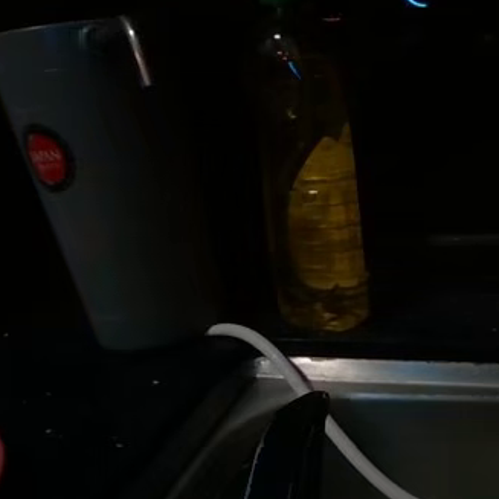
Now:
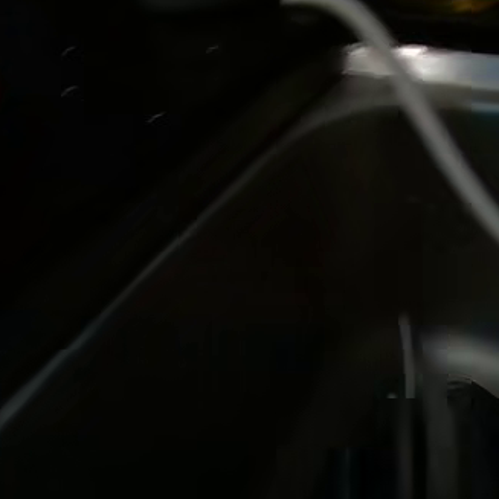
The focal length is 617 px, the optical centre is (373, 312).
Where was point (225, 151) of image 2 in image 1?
[171, 460]
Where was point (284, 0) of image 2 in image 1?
[208, 332]
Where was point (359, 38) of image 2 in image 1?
[262, 354]
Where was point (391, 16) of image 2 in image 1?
[283, 341]
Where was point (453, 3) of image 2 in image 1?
[327, 327]
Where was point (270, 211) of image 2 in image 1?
[207, 497]
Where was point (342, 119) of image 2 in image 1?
[256, 418]
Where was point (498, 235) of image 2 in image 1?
[382, 489]
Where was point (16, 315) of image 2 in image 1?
out of view
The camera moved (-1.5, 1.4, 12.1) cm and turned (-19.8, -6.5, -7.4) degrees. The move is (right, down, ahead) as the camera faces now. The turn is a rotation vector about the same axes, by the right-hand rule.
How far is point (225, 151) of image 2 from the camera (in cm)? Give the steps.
Same point in image 1: (171, 460)
Lens distortion: small
With the camera's turn undone = (171, 460) rotated by (19.8, 6.5, 7.4) degrees = (246, 221)
Shift in y = 221 − 151 = 70 px
Pixels from centre = 221 − 312 = -91 px
Depth = (focal length × move down − pixels from centre × move ahead) / shift = (617 × 1.4 − (-91) × 12.1) / 70 = (863.8 − (-1101.1)) / 70 = 1964.9 / 70 = 28.1 cm
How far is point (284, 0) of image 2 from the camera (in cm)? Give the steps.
Same point in image 1: (208, 332)
Lens distortion: small
With the camera's turn undone = (208, 332) rotated by (19.8, 6.5, 7.4) degrees = (288, 97)
Shift in y = 97 − 0 = 97 px
Pixels from centre = 97 − 312 = -215 px
Depth = (focal length × move down − pixels from centre × move ahead) / shift = (617 × 1.4 − (-215) × 12.1) / 97 = (863.8 − (-2601.5)) / 97 = 3465.3 / 97 = 35.7 cm
